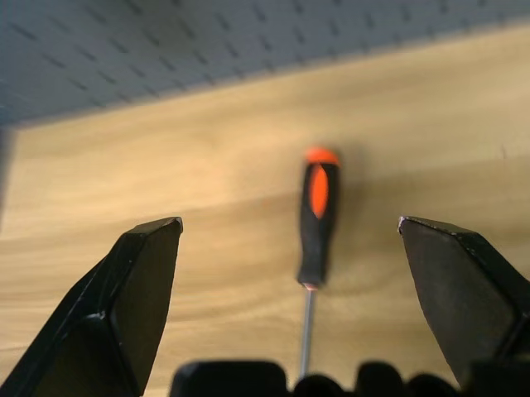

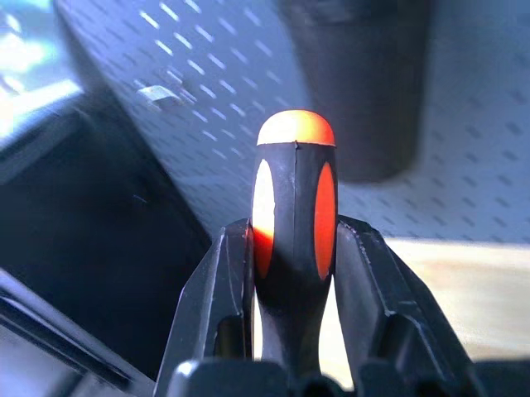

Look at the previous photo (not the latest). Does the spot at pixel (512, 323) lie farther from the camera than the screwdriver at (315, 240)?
Nope
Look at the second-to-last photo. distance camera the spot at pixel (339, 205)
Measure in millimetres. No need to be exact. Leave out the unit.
210
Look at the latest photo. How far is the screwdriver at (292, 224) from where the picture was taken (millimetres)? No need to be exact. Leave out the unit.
83
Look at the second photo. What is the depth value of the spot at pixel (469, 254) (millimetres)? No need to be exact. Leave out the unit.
302
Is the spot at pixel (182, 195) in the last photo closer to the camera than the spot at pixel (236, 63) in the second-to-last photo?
Nope
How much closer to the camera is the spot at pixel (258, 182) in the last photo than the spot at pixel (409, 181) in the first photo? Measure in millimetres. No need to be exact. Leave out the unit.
117
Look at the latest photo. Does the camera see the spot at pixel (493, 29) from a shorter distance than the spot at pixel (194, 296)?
Nope
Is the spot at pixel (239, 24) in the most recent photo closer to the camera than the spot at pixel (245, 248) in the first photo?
Nope
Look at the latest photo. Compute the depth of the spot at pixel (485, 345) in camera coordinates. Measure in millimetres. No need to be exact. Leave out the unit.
246
